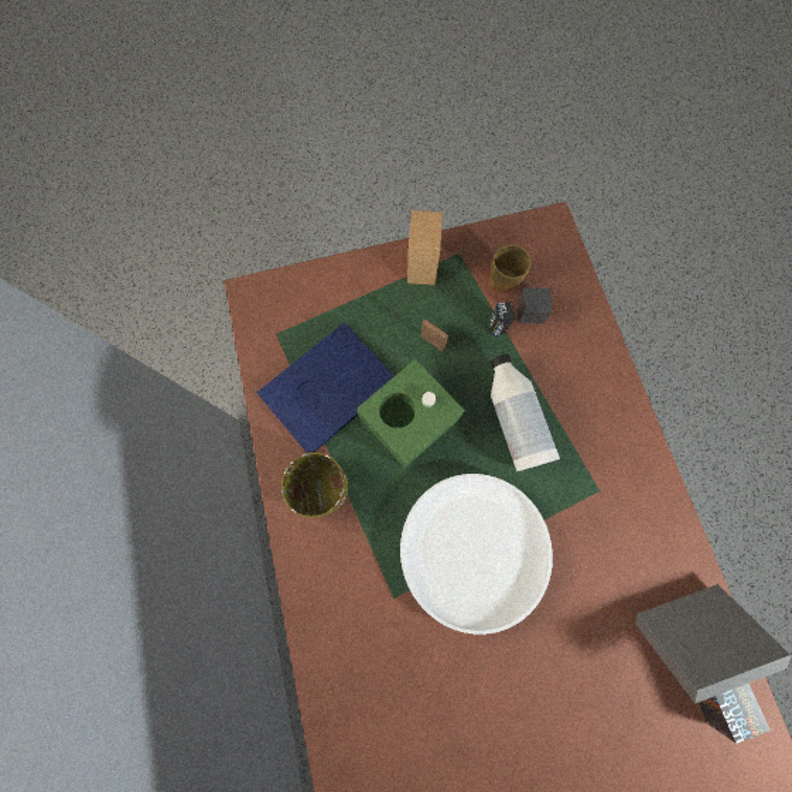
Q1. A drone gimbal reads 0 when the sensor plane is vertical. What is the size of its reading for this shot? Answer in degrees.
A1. Approx. 75°

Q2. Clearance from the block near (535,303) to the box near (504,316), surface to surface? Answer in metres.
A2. Approx. 0.023 m

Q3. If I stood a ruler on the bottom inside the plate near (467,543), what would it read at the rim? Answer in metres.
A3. Approx. 0.019 m

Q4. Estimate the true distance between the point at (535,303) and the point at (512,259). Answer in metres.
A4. Approx. 0.087 m

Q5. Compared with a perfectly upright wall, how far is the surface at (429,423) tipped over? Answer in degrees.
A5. Approx. 90°

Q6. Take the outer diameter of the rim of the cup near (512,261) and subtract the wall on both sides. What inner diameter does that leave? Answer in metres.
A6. Approx. 0.053 m

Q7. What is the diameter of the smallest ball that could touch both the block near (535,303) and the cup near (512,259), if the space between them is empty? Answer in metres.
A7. Approx. 0.011 m

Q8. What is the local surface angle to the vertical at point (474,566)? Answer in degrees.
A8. Approx. 90°

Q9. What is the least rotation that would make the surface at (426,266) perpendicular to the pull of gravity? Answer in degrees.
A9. Approx. 90°

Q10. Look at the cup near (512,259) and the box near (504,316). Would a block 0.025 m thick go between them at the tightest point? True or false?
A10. True

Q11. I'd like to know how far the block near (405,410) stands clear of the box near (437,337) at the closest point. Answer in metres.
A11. Approx. 0.055 m

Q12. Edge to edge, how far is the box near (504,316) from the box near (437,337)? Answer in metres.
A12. Approx. 0.079 m

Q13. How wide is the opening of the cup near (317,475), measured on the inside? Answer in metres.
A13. Approx. 0.081 m

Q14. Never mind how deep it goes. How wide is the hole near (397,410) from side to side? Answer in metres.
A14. Approx. 0.050 m

